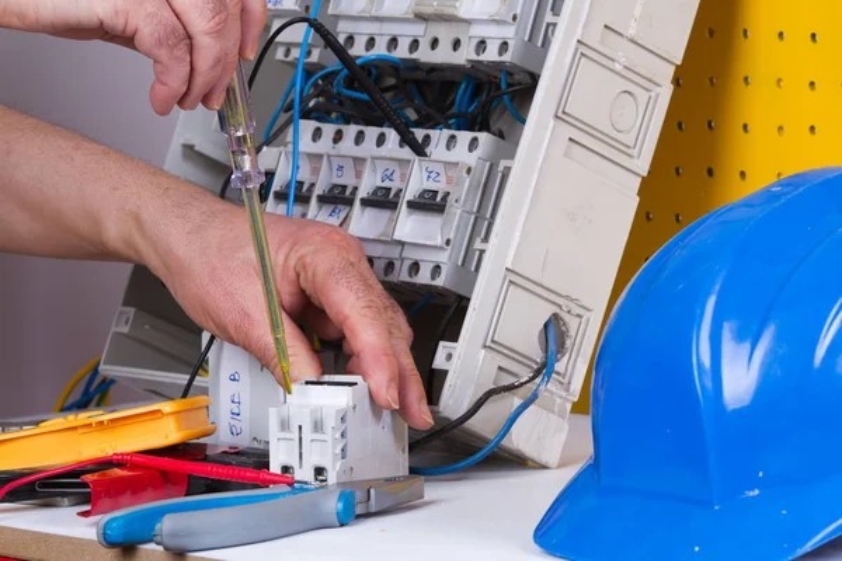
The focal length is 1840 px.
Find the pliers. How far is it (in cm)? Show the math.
Pixel: (254, 515)
Edges: (97, 535), (423, 492)
Span in pixels = √((423 − 97)² + (535 − 492)²) = 329 px
Physical span ≈ 15.0 cm
Distance from the camera = focal length × physical span / span in pixels = 1840 × 15.0 / 329 = 83.9 cm
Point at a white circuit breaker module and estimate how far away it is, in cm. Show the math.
Pixel: (336, 434)
Edges: (268, 425), (406, 443)
Span in pixels = √((406 − 268)² + (443 − 425)²) = 139 px
Physical span ≈ 6.8 cm
Distance from the camera = focal length × physical span / span in pixels = 1840 × 6.8 / 139 = 90.0 cm
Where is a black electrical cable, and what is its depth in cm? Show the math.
Pixel: (477, 407)
Edges: (410, 450), (546, 363)
Span in pixels = √((546 − 410)² + (450 − 363)²) = 161 px
Physical span ≈ 8.7 cm
Distance from the camera = focal length × physical span / span in pixels = 1840 × 8.7 / 161 = 99.4 cm
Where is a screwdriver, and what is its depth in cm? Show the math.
Pixel: (250, 185)
Edges: (239, 65), (289, 393)
Span in pixels = √((289 − 239)² + (393 − 65)²) = 332 px
Physical span ≈ 16.3 cm
Distance from the camera = focal length × physical span / span in pixels = 1840 × 16.3 / 332 = 90.3 cm
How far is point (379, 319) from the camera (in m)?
0.96
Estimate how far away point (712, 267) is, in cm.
83.3
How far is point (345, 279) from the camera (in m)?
0.97
